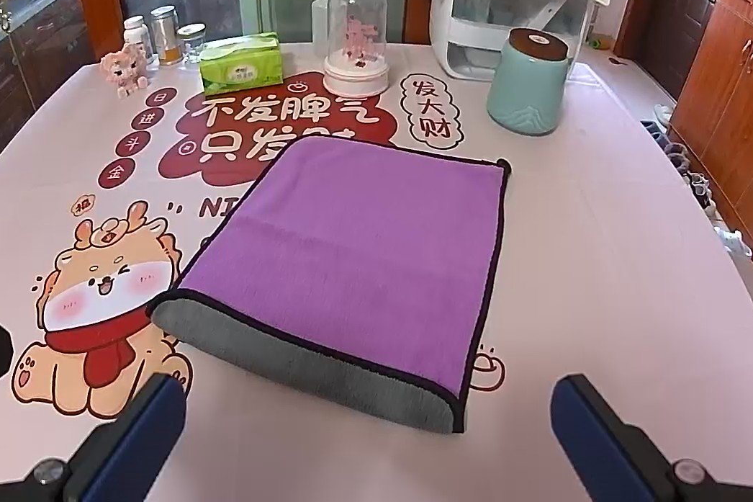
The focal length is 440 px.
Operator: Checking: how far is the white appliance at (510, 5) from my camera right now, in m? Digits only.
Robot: 0.614
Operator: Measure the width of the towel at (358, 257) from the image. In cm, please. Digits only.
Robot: 29.8
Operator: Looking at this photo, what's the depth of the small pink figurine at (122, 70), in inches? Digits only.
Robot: 25.2
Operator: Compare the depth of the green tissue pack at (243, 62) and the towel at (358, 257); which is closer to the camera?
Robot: towel
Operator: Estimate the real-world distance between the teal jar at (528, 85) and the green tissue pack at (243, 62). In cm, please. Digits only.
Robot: 43.0
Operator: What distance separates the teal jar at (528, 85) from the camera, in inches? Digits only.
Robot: 21.7
